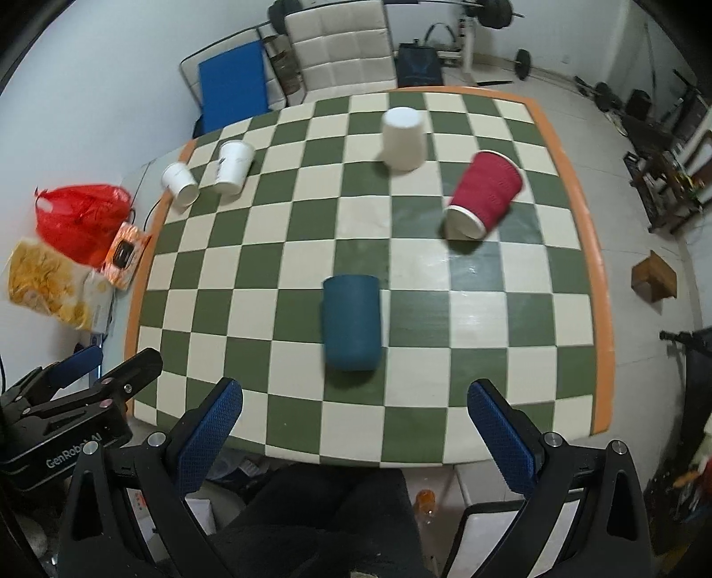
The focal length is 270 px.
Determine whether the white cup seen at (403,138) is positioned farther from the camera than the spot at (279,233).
No
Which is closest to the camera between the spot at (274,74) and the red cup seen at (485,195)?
red cup seen at (485,195)
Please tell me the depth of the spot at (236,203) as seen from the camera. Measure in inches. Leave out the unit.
17.6
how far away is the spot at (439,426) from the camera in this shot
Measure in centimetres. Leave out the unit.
30.5
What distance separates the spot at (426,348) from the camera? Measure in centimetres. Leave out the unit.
33.3
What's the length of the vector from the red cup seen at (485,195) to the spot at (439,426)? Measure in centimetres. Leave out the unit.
29.6
